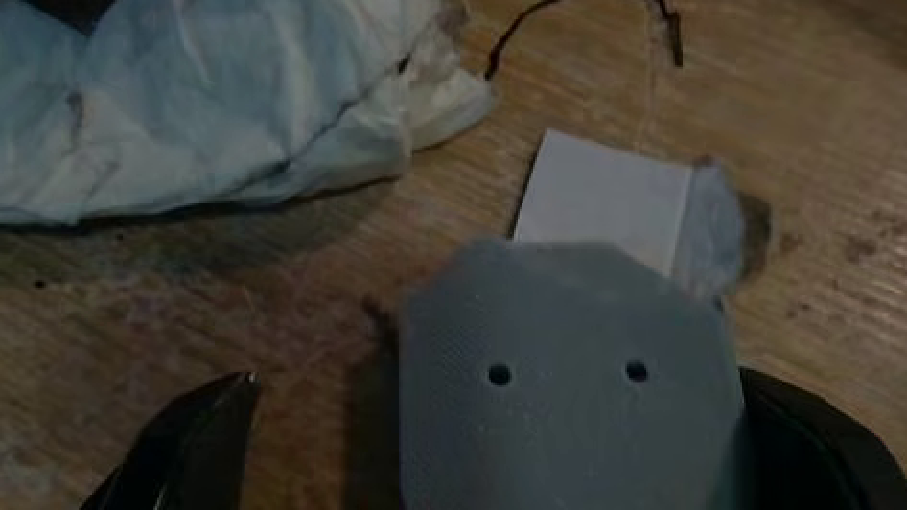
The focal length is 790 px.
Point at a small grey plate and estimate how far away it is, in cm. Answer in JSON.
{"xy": [566, 394], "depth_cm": 9.6}
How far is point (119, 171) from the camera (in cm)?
12.7
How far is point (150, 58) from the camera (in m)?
0.134
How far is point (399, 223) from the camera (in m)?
0.135
